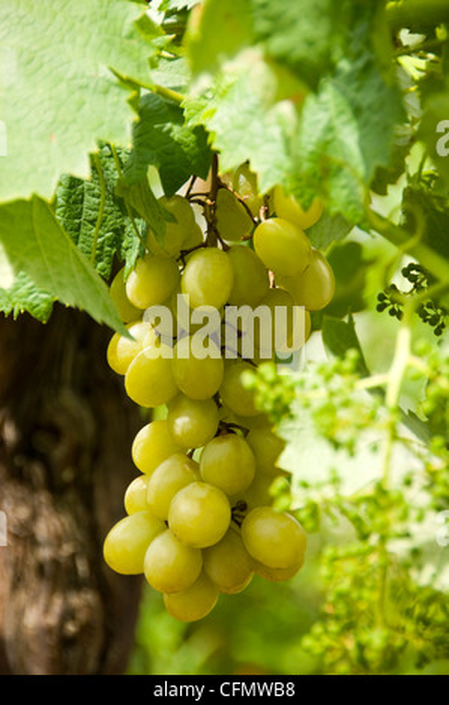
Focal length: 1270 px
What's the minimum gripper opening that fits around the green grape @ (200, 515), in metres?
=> approximately 0.022 metres
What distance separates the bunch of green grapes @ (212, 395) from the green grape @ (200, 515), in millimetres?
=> approximately 46 millimetres
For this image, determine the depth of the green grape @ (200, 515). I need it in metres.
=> approximately 0.445 metres
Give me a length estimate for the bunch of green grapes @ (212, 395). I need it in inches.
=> approximately 6.6 inches
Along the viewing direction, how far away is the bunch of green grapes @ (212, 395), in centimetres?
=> approximately 46.6 centimetres
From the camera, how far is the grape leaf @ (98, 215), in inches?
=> approximately 19.1 inches
